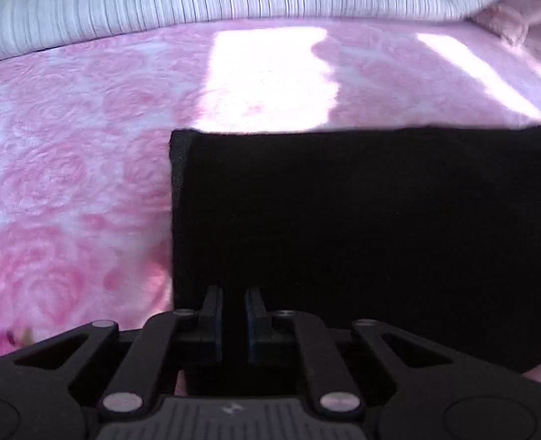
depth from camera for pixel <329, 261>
~0.203 meters
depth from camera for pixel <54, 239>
~0.218 meters
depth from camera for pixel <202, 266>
~0.189 meters
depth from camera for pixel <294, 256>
~0.201 meters
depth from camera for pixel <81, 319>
~0.175 meters
